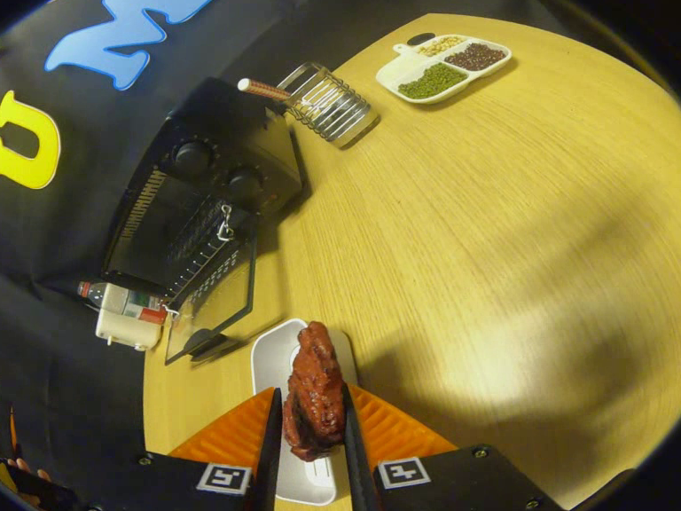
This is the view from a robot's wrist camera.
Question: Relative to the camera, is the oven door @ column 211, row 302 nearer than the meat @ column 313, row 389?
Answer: nope

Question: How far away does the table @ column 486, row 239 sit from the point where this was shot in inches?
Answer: 6.2 in

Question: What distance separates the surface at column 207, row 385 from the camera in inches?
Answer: 12.8 in

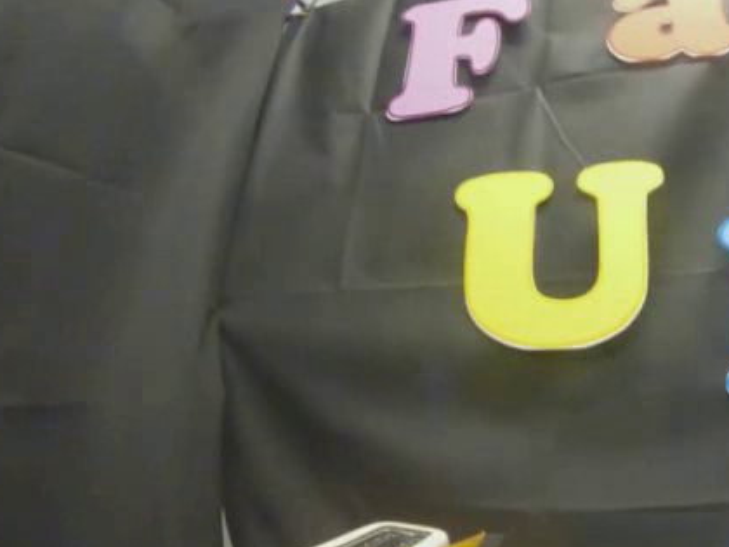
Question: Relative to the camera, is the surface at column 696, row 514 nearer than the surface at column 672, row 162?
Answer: yep

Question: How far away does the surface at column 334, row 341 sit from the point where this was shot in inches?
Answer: 39.1 in

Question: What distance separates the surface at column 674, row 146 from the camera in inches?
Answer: 31.1 in

